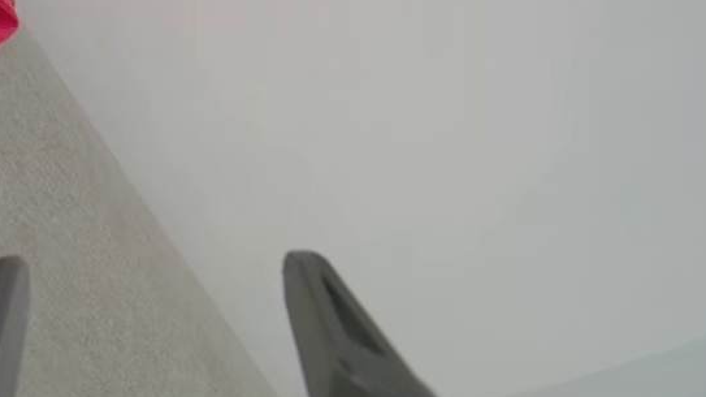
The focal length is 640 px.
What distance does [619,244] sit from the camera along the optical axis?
80.9 cm

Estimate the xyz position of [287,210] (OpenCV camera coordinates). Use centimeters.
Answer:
(-7.0, 1.3, 71.5)

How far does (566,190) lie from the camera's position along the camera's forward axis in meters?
0.753

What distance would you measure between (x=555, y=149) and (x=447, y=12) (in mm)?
197

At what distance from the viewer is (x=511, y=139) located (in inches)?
27.66

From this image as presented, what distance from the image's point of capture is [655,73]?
68.1 cm

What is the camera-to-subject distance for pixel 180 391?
0.348 metres

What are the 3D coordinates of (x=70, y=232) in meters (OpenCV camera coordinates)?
(-0.141, 0.018, 0.306)

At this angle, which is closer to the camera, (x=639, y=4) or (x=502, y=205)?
(x=639, y=4)

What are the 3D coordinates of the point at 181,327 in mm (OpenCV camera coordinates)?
(-102, 80, 383)

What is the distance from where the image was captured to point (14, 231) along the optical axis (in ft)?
0.864

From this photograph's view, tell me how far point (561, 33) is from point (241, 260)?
39.5 centimetres

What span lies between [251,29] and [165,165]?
6.89 inches

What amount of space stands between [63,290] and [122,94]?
14.06 inches

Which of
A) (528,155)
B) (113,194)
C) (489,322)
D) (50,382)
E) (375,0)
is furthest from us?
(489,322)

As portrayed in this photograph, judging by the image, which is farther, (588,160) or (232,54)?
(588,160)

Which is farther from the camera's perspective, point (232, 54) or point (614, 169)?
point (614, 169)

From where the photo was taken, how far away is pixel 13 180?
0.905 feet

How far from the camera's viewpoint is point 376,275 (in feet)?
2.601

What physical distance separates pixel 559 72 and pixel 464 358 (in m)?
0.406

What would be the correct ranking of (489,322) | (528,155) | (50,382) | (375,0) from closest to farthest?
(50,382), (375,0), (528,155), (489,322)

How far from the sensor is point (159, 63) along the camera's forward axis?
0.582 meters

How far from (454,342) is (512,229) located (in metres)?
0.188
